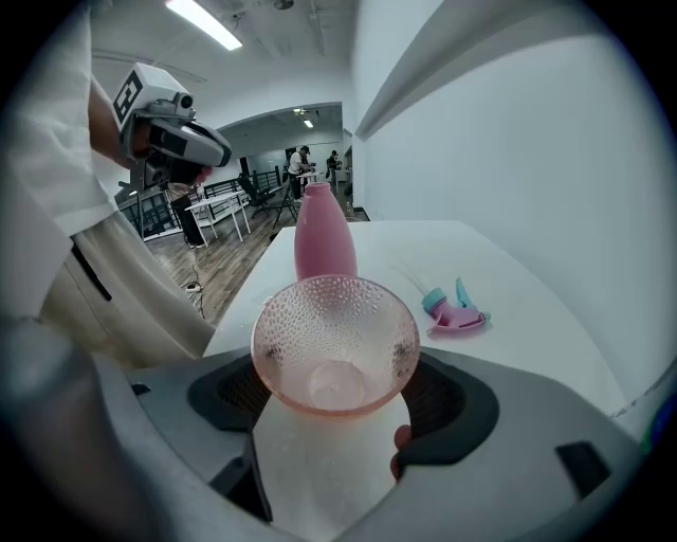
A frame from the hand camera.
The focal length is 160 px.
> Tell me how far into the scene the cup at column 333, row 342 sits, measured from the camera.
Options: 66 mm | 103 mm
103 mm
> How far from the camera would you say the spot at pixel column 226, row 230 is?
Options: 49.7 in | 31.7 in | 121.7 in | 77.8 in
121.7 in
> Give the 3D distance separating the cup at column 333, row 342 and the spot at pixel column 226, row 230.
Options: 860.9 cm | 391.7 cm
391.7 cm
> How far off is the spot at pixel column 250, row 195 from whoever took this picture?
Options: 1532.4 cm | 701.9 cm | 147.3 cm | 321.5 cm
321.5 cm
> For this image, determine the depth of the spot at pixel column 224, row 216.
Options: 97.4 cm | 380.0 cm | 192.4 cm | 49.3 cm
380.0 cm
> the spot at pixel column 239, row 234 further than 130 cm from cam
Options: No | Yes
Yes
